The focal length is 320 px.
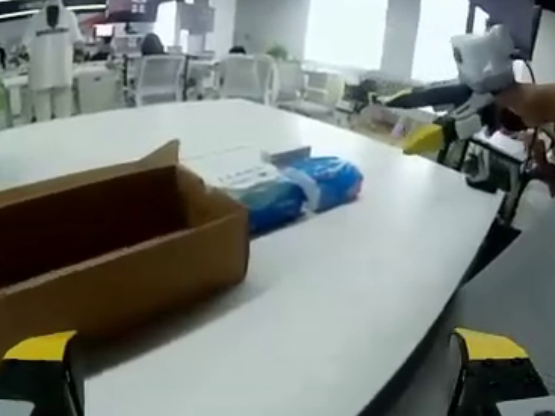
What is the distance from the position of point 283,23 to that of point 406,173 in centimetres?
614.4

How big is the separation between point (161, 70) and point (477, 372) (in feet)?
10.975

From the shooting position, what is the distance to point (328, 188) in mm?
529

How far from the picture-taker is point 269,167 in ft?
1.599

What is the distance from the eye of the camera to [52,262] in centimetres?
31.1

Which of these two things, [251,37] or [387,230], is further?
[251,37]

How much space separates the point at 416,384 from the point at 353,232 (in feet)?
0.862

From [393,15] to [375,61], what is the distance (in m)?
0.889

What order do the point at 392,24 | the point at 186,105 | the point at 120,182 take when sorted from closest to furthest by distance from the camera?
the point at 120,182 < the point at 186,105 < the point at 392,24

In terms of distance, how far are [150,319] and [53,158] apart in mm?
555

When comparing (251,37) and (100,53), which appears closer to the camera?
(100,53)

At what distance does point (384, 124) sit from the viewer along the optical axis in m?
4.615

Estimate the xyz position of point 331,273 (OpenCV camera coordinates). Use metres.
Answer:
(0.068, 0.080, 0.387)

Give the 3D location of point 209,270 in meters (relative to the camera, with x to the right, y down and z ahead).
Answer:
(-0.067, 0.062, 0.308)

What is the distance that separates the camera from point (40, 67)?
1.906 metres

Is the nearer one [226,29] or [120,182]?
[120,182]

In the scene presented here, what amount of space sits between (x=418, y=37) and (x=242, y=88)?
10.729ft

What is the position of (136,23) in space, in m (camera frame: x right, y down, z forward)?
(-1.622, -2.153, 3.021)

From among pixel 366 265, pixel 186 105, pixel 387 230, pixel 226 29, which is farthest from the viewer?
pixel 226 29

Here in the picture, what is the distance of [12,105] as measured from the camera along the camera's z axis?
232.6 cm

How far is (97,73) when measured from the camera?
2.635 meters

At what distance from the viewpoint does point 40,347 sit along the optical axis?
0.265ft

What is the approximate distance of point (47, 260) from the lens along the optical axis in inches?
12.03
